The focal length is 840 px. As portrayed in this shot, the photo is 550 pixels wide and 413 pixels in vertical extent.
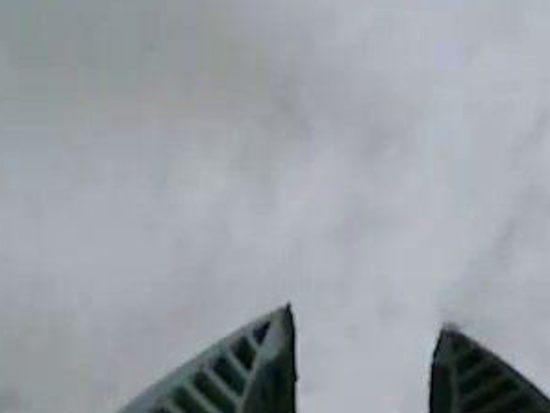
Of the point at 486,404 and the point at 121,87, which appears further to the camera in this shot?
the point at 121,87

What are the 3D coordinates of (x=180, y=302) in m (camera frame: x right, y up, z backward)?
(-0.019, -0.020, -0.174)

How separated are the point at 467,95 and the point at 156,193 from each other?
0.065m

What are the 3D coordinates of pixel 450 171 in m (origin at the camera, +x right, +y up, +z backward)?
(0.036, 0.007, -0.169)

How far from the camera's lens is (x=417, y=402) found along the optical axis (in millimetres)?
176

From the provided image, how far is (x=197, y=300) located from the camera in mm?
174

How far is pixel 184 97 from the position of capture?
168 mm

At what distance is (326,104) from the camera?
0.167 metres

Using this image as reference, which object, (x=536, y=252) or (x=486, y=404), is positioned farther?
(x=536, y=252)

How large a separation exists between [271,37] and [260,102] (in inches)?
0.51

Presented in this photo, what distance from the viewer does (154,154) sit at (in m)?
0.169

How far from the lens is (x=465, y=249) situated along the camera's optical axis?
17.1 centimetres

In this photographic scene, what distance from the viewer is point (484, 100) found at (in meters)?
0.166

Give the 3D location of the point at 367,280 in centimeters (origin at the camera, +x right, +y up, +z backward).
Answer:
(1.9, -1.5, -17.2)

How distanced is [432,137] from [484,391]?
2.64 inches

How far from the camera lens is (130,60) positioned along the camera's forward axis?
6.56 inches

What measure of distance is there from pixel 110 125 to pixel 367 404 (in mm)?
78

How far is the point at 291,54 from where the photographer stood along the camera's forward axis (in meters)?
0.166

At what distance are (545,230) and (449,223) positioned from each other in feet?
0.065

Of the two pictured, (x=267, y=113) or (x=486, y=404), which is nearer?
(x=486, y=404)
